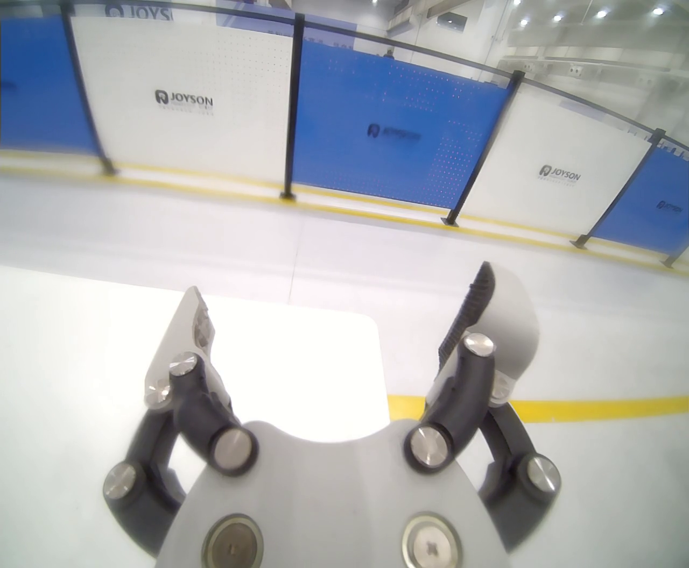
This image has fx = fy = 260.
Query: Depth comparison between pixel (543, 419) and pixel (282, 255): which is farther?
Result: pixel (282, 255)
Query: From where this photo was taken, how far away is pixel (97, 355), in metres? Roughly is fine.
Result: about 0.4 m
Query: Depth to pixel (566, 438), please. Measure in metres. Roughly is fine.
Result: about 1.0 m
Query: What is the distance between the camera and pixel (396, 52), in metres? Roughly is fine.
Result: about 1.6 m
